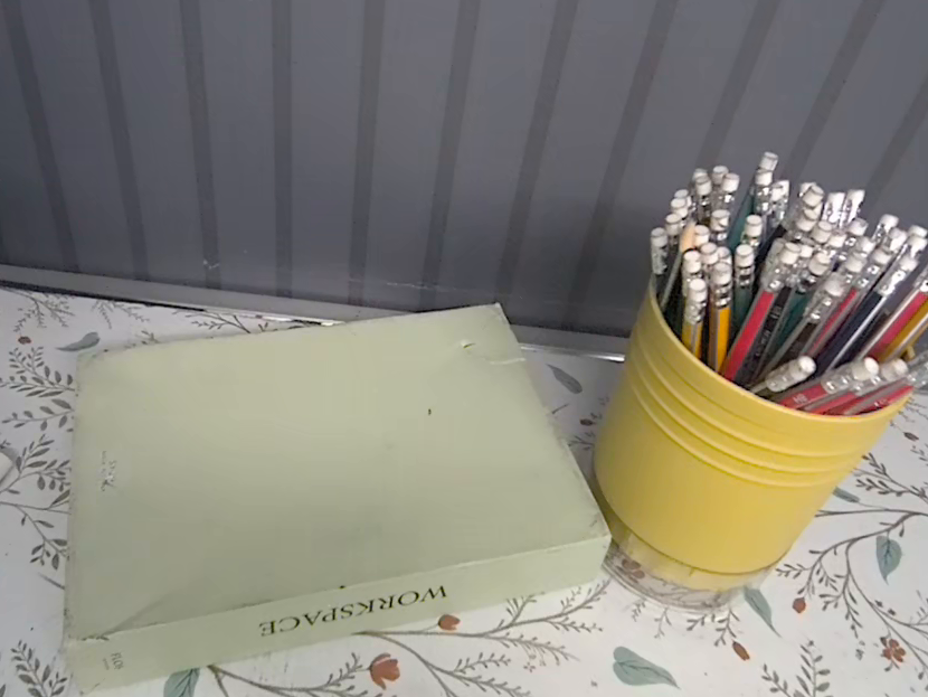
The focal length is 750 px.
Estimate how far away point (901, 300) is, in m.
0.331
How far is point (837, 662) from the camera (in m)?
0.395
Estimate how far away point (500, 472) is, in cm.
41.5
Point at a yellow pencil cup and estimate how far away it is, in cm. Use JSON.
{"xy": [713, 467], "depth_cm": 33.4}
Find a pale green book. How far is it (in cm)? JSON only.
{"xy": [327, 481], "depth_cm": 40.3}
